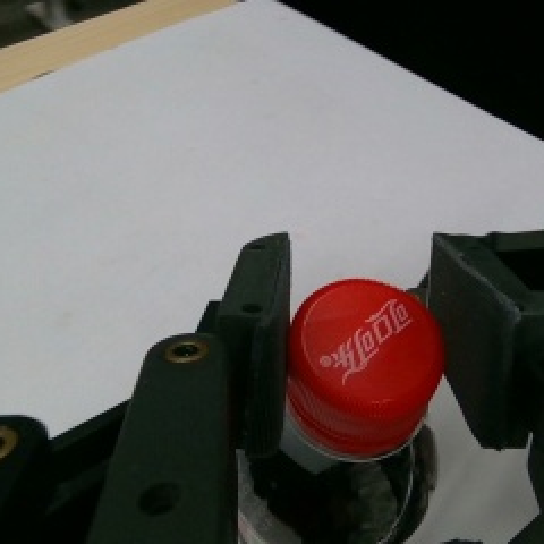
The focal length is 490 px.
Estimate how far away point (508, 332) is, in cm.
8.0
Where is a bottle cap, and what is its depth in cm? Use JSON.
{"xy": [366, 361], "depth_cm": 9.0}
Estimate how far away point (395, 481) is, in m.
0.137
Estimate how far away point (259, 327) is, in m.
0.080
